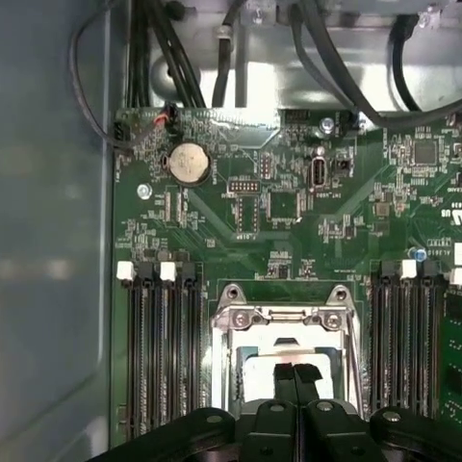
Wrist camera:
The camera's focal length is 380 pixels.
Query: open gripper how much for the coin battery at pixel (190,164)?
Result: roughly 20 mm
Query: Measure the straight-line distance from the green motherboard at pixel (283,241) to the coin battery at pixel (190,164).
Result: roughly 61 mm
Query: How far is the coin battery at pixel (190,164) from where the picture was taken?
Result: roughly 193 mm
